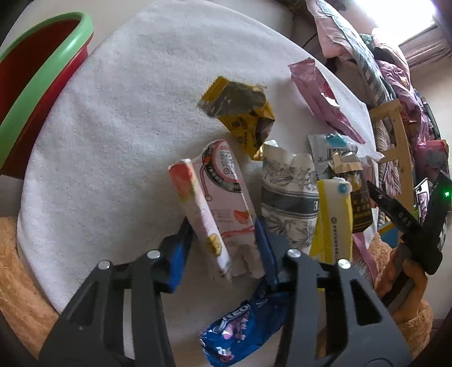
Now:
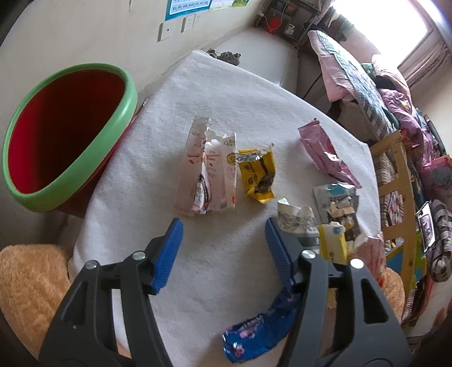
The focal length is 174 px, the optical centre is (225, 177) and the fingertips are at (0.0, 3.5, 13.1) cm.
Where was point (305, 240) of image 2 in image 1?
[300, 201]
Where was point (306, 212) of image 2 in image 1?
[304, 162]
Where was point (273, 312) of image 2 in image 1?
[265, 302]
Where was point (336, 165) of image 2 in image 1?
[336, 111]
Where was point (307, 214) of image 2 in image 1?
[306, 164]
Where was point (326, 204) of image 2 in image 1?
[323, 158]
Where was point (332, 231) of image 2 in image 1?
[336, 189]
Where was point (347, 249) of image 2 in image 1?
[353, 215]
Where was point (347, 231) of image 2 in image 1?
[353, 192]
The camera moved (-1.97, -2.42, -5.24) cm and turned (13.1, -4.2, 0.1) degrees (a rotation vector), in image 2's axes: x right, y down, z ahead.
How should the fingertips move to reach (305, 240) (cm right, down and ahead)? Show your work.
Same point in image 1: (300, 201)
Lens distortion: too large to triangulate
Depth: about 15.6 cm
Right of the camera: about 8.2 cm
Down from the camera: about 6.4 cm
From the fingertips = (right, down, depth) - fingertips = (8.2, 6.4, 15.6) - (0.0, 3.5, 13.1) = (8.2, 2.9, 2.5) cm
If I closed now, would that point be between the fingertips? no
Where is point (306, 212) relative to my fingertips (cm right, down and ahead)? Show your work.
Same point in image 1: (304, 162)
Lens distortion: too large to triangulate
Depth: about 16.8 cm
Right of the camera: about 8.6 cm
Down from the camera: about 3.7 cm
From the fingertips = (right, down, depth) - fingertips = (8.6, 3.7, 16.8) - (0.0, 3.5, 13.1) = (8.6, 0.2, 3.7) cm
If I closed now, would that point be between the fingertips? no
